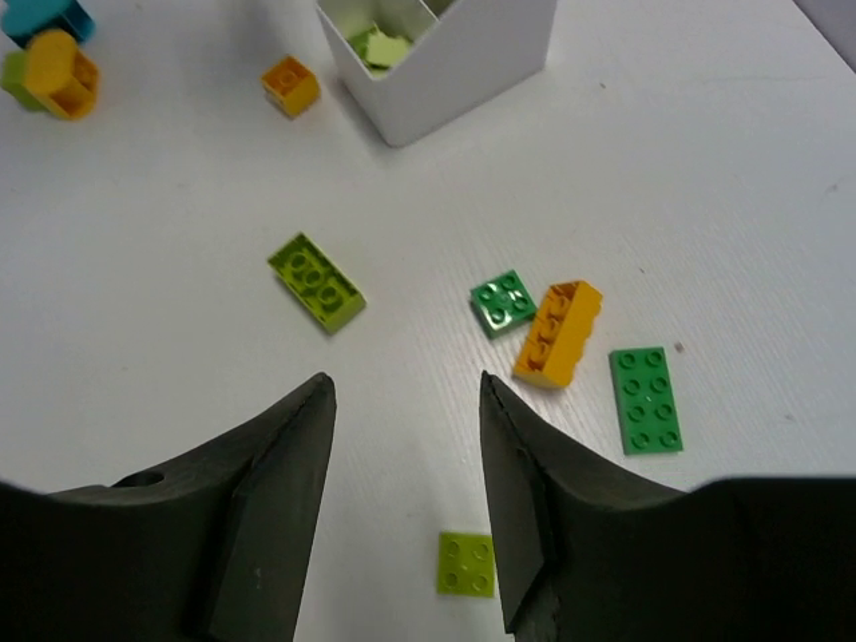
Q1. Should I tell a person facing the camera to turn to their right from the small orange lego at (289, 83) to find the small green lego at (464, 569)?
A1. No.

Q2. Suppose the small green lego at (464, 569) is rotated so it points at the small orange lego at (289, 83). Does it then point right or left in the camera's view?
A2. Left.

